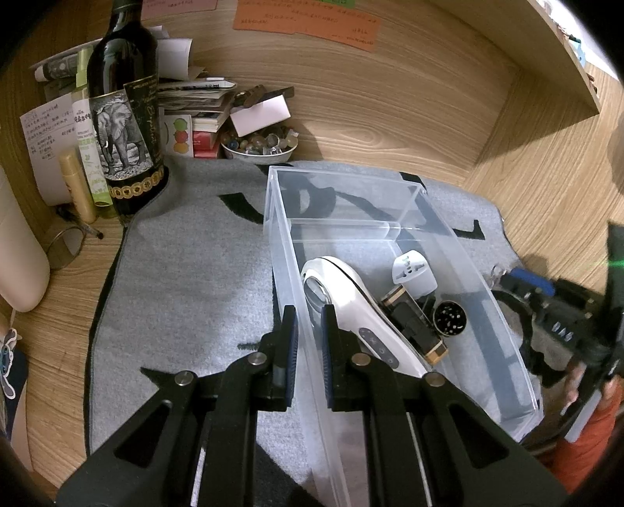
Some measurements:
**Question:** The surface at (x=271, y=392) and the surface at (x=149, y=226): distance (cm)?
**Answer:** 21.2

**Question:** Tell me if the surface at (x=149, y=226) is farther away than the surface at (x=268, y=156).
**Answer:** No.

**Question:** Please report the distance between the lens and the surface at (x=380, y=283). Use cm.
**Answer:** 22.7

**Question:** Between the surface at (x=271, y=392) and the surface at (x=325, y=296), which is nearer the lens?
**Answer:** surface at (x=271, y=392)

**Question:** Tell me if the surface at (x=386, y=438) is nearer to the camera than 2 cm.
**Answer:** No.

